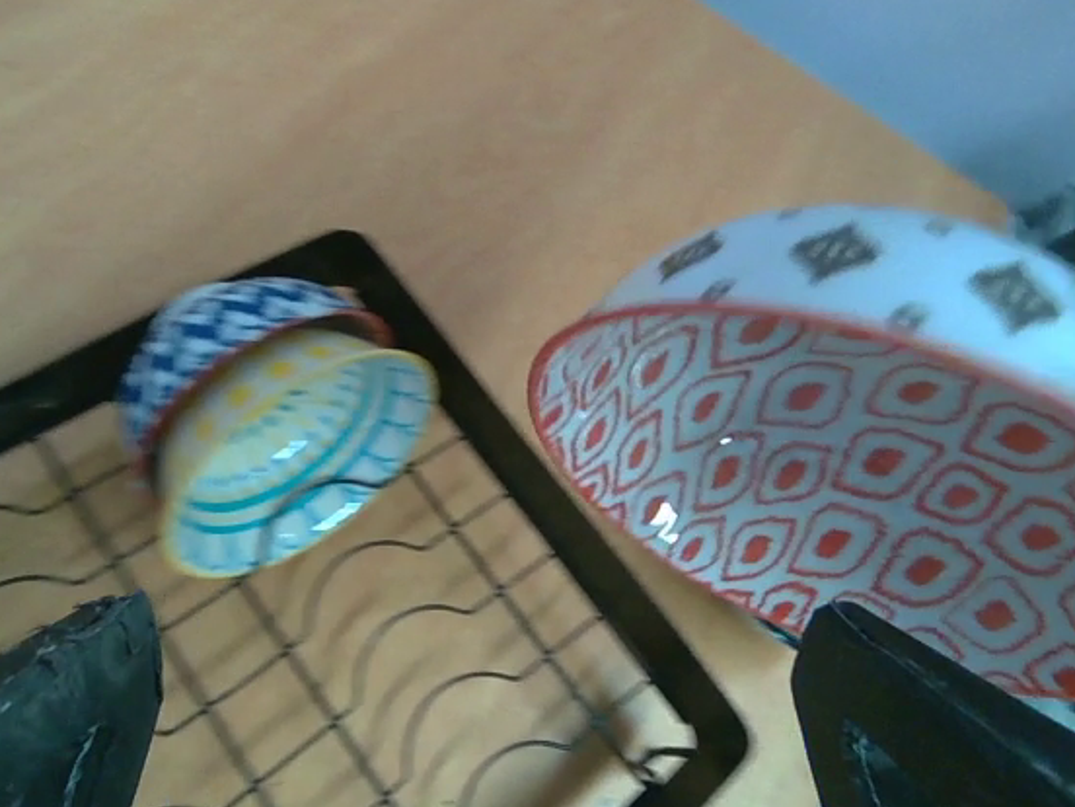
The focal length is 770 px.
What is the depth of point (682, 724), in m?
0.36
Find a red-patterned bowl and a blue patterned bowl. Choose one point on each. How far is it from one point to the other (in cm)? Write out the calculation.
Red-patterned bowl: pixel (929, 525), depth ≈ 17.2 cm
Blue patterned bowl: pixel (201, 330), depth ≈ 27.0 cm
Difference in the image plane ≈ 20.6 cm
Depth difference = 27.0 - 17.2 = 9.8 cm
Distance = √(difference in the image plane² + depth difference²) = √(20.6² + 9.8²) = 22.8 cm
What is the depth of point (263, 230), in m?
0.42
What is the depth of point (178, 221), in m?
0.41
